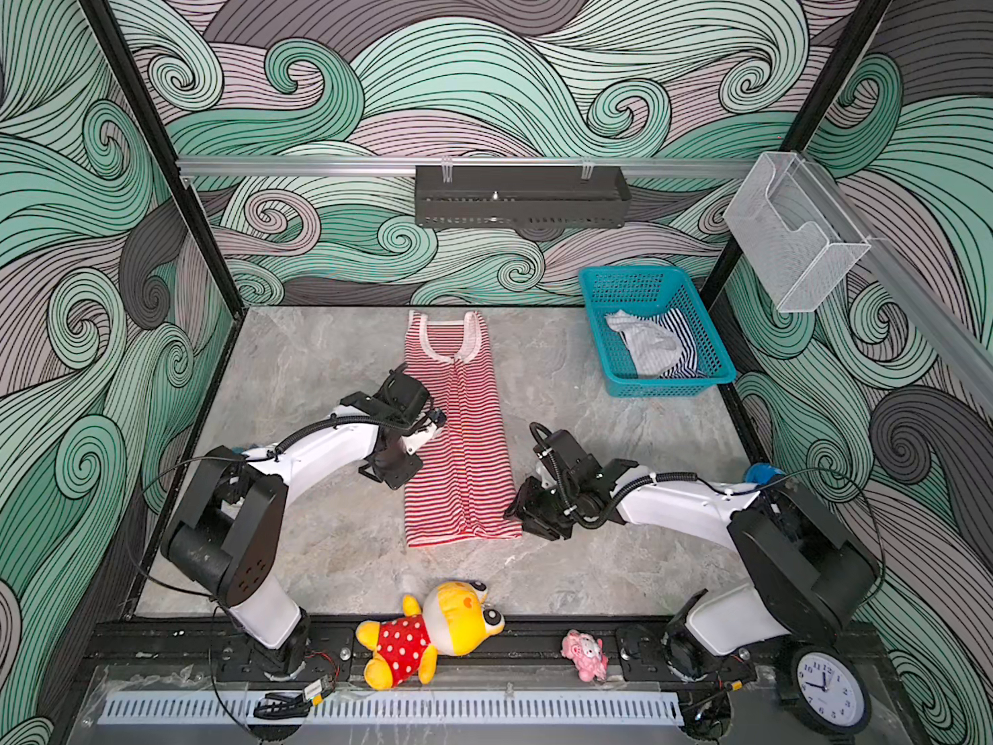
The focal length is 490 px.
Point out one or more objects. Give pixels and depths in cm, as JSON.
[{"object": "yellow plush toy red dress", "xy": [454, 619], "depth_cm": 71.7}, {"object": "small pink plush toy", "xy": [589, 655], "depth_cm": 71.7}, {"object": "white slotted cable duct", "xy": [144, 707], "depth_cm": 71.3}, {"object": "black base mounting rail", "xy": [131, 657], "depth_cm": 75.4}, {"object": "black perforated metal shelf", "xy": [586, 195], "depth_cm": 97.0}]
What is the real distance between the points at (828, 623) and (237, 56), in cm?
107.7
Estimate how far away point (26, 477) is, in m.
0.657
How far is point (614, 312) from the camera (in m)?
1.196
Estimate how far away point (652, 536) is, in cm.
87.1
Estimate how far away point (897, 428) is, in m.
0.741
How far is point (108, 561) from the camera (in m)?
0.811
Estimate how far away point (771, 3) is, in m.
0.768
